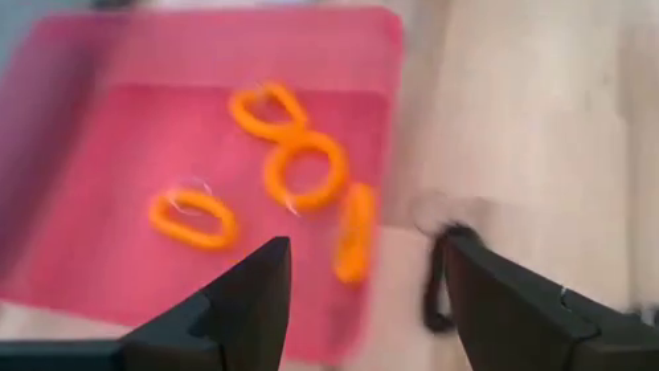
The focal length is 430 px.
Query: Is my hand nearer to the orange keychain at (193, 199) or to the pink bin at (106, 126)? Answer in a sentence.
Result: The orange keychain sits closer.
